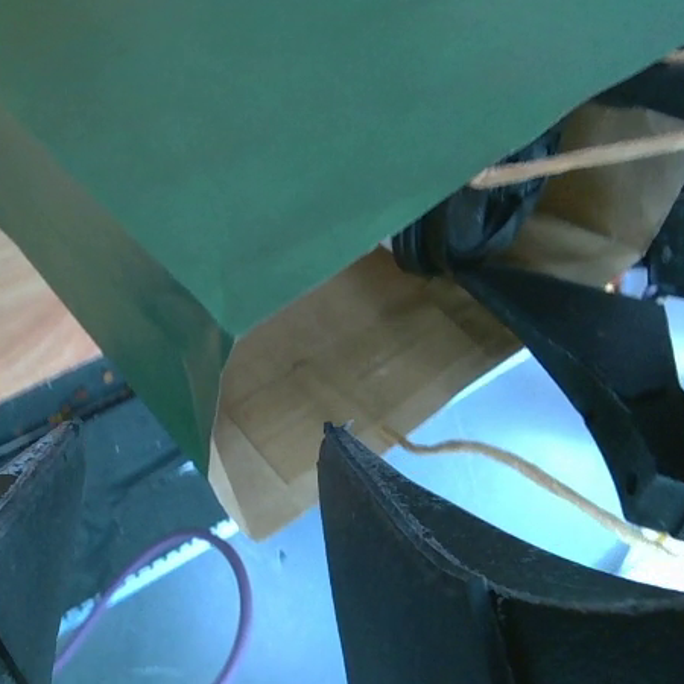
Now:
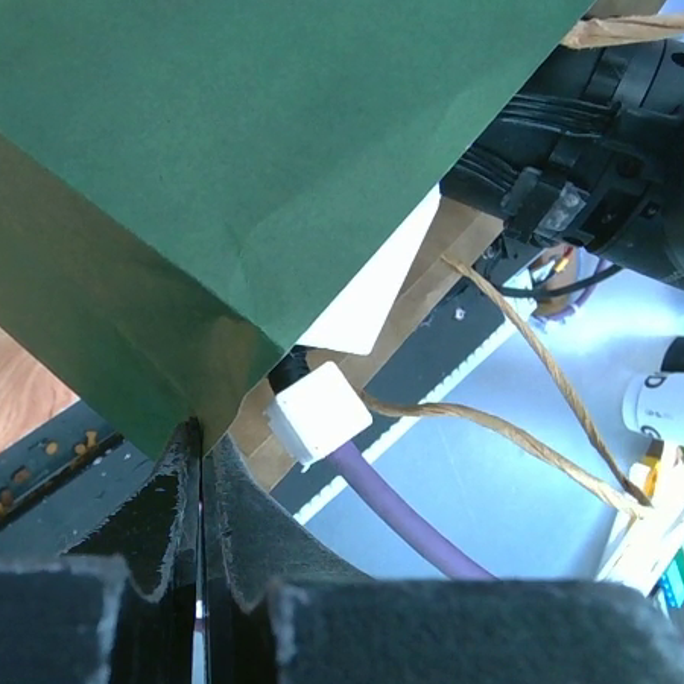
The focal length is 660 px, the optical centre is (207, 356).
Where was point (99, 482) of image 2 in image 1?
[142, 410]
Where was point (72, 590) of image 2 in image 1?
on the gripper
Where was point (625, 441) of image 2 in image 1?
hidden
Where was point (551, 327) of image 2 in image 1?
hidden
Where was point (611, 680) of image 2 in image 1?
on the gripper
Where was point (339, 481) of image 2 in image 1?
hidden
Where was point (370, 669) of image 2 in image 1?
on the gripper
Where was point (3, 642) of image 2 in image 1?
on the gripper
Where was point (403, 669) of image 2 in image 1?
on the gripper
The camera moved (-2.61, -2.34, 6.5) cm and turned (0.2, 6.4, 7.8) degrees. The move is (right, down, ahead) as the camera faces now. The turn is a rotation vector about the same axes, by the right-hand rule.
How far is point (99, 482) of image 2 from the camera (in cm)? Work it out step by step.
Match in image 1: (142, 410)
Lens distortion: small
With the camera's turn undone = (142, 410) rotated by (-0.2, -6.4, -7.8) degrees = (75, 427)
Disparity in y = 427 - 482 = -55 px
Pixels from centre = 427 - 356 = 71 px
Depth = (focal length * move down - pixels from centre * move ahead) / disparity = (660 * (-2.34) - 71 * 6.5) / (-55) = (-1544.4 - 461.5) / (-55) = -2005.9 / (-55) = 36.5 cm
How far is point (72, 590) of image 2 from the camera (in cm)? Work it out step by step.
Match in image 1: it moves with the camera, so can't triangulate
Estimated depth ≈ 3.3 cm
